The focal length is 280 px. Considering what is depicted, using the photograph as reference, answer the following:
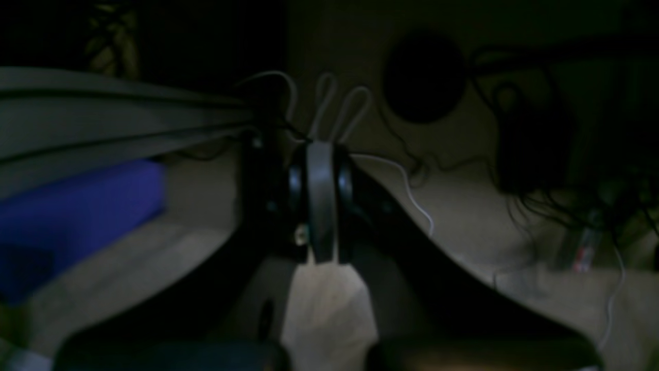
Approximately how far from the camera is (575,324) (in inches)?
38.34

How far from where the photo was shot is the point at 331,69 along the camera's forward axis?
75.0 centimetres

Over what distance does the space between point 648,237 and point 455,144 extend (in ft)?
2.453

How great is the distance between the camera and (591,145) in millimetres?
820

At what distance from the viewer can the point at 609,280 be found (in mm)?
936

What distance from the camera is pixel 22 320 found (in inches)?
35.44

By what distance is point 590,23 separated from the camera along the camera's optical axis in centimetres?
74.5

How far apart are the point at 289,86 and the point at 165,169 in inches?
16.89

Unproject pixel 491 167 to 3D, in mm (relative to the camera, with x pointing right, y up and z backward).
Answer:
(474, 55, -827)

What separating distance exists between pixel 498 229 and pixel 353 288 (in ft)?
1.610

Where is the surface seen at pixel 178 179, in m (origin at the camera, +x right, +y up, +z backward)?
(-0.440, 0.020, -0.815)

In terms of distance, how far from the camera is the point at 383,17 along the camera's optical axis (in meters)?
0.726

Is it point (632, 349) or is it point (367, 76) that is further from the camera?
point (632, 349)

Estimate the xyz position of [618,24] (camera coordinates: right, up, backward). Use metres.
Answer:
(0.783, 0.439, -0.749)

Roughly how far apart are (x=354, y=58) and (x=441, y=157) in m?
0.367

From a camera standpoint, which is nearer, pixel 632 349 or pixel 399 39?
pixel 399 39

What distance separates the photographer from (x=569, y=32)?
29.44 inches

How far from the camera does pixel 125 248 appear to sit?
2.824ft

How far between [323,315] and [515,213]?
689mm

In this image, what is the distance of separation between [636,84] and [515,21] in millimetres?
410
